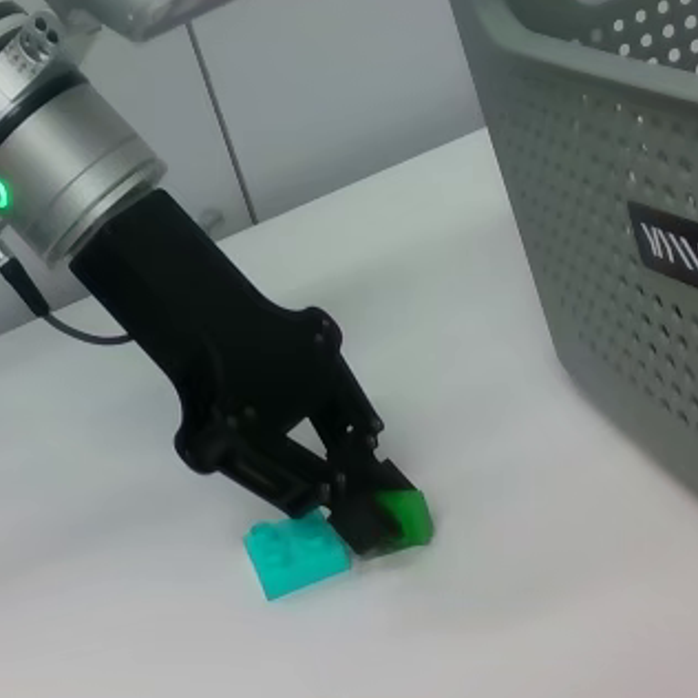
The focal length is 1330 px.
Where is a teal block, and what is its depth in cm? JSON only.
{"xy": [299, 551], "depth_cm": 48.2}
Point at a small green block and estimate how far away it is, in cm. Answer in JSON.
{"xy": [407, 506], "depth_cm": 47.3}
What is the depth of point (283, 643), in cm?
45.1
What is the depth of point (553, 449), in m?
0.501
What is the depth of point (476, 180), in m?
0.789
